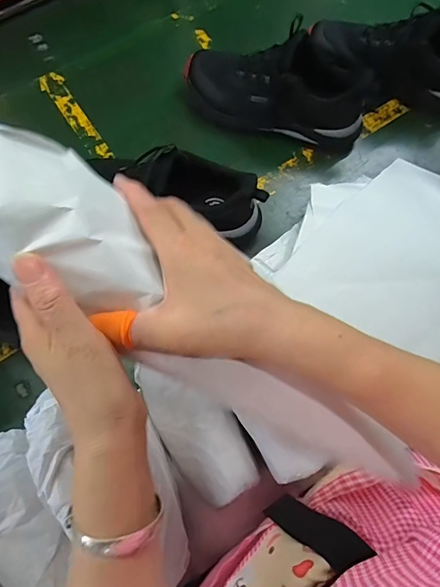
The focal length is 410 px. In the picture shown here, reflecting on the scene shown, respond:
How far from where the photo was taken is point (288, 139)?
0.73 meters

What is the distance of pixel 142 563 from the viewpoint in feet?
0.79

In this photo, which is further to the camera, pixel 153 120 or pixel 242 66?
pixel 153 120

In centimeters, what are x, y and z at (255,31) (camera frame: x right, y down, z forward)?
(7.6, -56.7, 88.3)

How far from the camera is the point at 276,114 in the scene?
27.49 inches

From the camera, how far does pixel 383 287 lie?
611 millimetres

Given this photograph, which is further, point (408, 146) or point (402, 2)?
point (402, 2)

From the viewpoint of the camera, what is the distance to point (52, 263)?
23.8 cm

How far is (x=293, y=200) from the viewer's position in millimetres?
711

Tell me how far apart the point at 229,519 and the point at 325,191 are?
0.50 metres

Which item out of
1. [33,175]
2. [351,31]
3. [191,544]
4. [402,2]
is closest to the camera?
[33,175]

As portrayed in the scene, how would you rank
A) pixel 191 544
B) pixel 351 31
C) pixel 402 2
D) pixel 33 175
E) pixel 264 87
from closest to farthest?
pixel 33 175 → pixel 191 544 → pixel 264 87 → pixel 351 31 → pixel 402 2

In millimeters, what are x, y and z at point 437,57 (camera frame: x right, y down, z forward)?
(361, -392, 678)

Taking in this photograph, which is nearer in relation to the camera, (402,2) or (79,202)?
(79,202)

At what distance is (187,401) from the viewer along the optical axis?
47.5 cm

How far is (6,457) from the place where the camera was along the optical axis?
1.489 feet

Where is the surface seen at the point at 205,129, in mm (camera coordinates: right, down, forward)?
(-28, -309, 771)

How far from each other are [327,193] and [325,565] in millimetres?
496

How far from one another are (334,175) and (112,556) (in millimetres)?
676

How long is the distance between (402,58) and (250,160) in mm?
308

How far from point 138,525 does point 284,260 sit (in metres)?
0.43

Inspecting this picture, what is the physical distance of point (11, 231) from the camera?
0.23 metres

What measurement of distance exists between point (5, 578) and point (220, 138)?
0.72 meters
